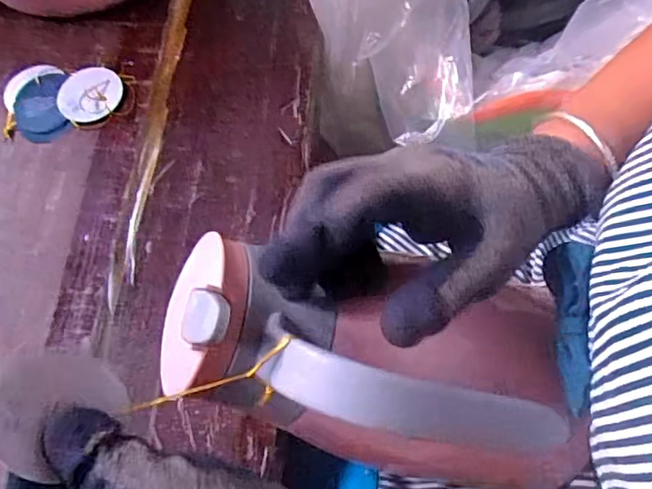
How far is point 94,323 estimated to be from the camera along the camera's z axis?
15.21 inches

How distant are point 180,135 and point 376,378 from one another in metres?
0.297

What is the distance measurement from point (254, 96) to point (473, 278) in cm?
27.7

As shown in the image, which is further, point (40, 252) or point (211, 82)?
point (211, 82)

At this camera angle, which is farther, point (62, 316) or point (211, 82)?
point (211, 82)

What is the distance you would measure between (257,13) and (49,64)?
0.184m

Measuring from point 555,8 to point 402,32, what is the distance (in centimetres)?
35.3

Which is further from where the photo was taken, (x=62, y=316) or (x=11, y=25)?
(x=11, y=25)

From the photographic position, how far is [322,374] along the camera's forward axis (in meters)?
0.224

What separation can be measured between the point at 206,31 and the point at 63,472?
1.286 ft

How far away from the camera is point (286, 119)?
443mm

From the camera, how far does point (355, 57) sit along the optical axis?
474mm

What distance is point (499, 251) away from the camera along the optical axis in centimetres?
25.1

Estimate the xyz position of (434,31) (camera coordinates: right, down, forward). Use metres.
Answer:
(0.095, -0.186, 0.482)

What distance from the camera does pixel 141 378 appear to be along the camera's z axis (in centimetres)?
36.9

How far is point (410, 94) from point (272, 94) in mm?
127

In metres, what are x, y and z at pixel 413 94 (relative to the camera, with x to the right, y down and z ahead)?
(0.078, -0.134, 0.494)

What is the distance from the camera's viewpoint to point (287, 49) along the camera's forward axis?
18.11 inches

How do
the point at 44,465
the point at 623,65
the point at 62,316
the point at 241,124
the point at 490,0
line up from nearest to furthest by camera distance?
1. the point at 44,465
2. the point at 623,65
3. the point at 62,316
4. the point at 241,124
5. the point at 490,0

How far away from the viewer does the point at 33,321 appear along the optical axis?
0.381 meters

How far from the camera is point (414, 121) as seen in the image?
1.603 ft

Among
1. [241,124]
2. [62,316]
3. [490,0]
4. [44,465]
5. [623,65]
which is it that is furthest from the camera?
[490,0]

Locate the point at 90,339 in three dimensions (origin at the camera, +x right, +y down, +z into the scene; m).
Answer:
(-0.162, 0.066, 0.382)
